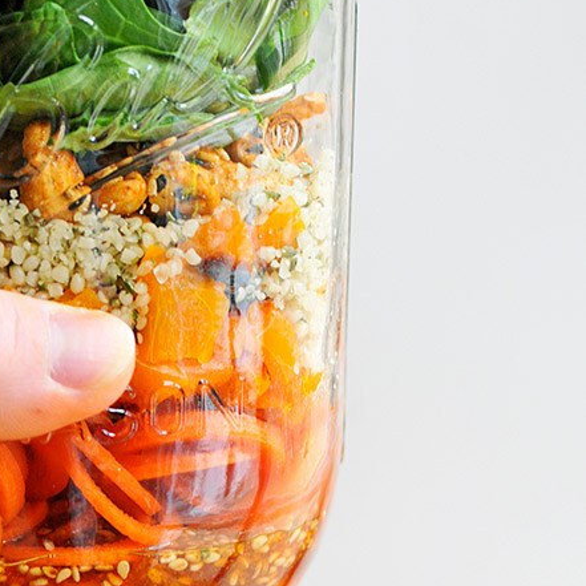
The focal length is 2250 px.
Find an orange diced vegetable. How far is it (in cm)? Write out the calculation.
Location: (180, 310)
Opposite edges: (160, 246), (189, 360)
Span in the image = √((189 - 160)² + (360 - 246)²) = 118 px
True span ≈ 1.8 cm
Depth = focal length × true span / span in the image = 2250 × 1.8 / 118 = 34.3 cm
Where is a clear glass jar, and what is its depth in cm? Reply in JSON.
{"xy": [71, 79], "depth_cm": 34.0}
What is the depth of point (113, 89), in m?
0.34
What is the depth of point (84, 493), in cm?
34.7
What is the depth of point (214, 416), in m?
0.35
